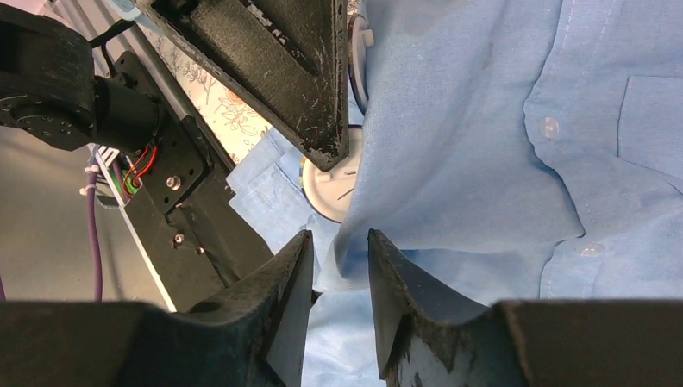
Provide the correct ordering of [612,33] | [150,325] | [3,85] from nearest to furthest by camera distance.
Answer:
[150,325] → [612,33] → [3,85]

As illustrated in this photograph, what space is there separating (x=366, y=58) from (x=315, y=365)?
20.0 cm

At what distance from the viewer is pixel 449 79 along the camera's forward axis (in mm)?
151

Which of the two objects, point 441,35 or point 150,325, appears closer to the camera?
point 150,325

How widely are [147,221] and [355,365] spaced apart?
259mm

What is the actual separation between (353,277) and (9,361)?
5.39 inches

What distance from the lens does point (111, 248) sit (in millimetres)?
398

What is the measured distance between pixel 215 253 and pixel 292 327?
265 millimetres

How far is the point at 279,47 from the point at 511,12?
11.2 centimetres

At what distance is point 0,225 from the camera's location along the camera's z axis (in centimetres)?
49.2

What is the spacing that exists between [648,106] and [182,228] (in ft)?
1.198

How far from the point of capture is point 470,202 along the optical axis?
194 mm

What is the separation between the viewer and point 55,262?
432 millimetres

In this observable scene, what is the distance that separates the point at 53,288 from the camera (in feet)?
1.399

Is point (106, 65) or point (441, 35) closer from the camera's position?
point (441, 35)

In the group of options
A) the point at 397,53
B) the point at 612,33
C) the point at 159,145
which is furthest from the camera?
the point at 159,145

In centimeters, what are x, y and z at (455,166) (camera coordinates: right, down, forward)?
(5.8, -1.4, 18.9)

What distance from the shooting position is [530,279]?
22.2 centimetres

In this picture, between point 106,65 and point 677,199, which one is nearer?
point 677,199

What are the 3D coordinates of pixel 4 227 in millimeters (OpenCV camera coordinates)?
(-445, 46, 487)

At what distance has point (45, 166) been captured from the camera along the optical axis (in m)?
0.471

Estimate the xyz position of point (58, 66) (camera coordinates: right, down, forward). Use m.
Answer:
(-0.214, -0.096, 0.279)

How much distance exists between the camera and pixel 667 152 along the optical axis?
0.197m
